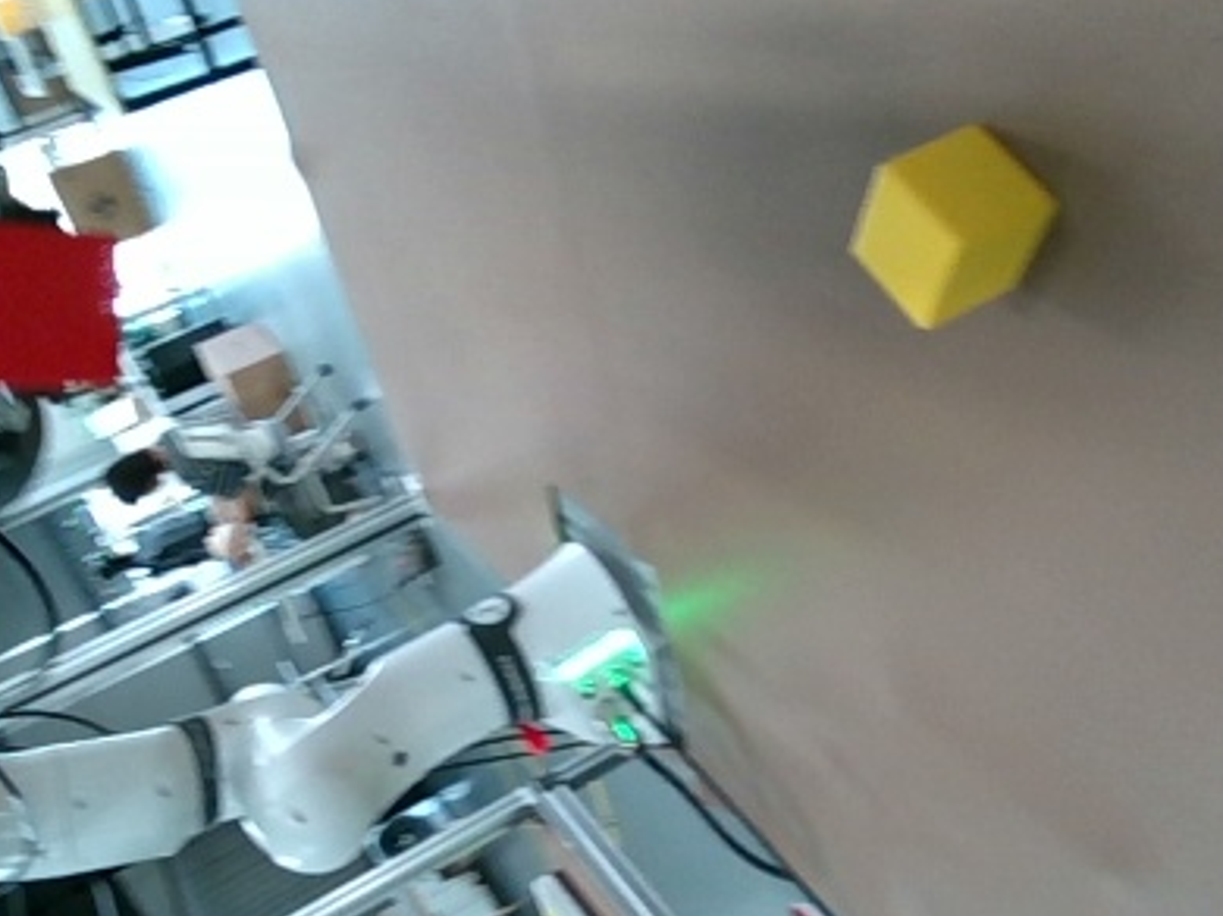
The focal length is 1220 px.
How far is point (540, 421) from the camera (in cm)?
114.5
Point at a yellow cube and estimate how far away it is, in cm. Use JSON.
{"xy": [958, 218], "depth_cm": 45.7}
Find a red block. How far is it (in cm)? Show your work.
Position in the image: (10, 296)
Opposite edges: (14, 224), (14, 390)
Span in the image = 390 - 224 = 166 px
Real span ≈ 5.3 cm
Depth = focal length × real span / span in the image = 1220 × 5.3 / 166 = 39.0 cm
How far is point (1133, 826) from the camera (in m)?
0.605
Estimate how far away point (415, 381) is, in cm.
150.0
